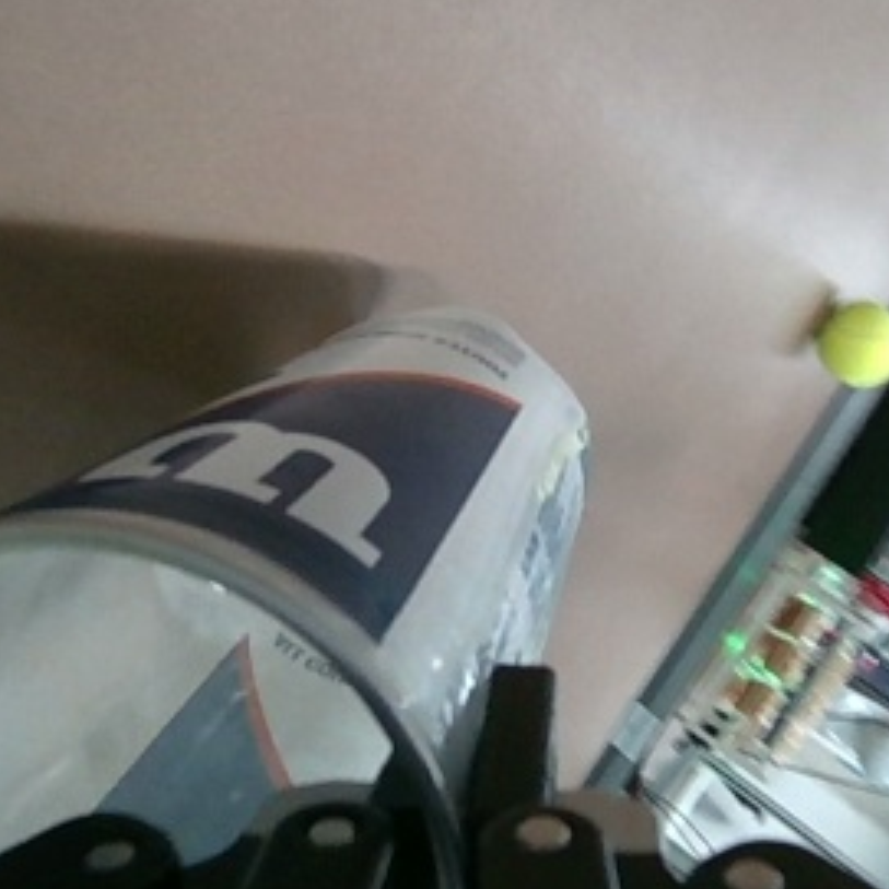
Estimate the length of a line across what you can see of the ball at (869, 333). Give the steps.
Real span: about 6.4 cm
Opposite edges: (840, 377), (886, 309)
Span in the image = sqrt((886 - 840)^2 + (377 - 309)^2) = 82 px
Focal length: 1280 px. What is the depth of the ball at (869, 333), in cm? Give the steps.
Depth = focal length * real span / span in the image = 1280 * 6.4 / 82 = 99.9 cm
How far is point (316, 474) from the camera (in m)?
0.15
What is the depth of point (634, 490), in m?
0.74
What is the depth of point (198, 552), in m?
0.13
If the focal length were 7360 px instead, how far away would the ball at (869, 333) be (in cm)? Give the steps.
Depth = focal length * real span / span in the image = 7360 * 6.4 / 82 = 574.4 cm
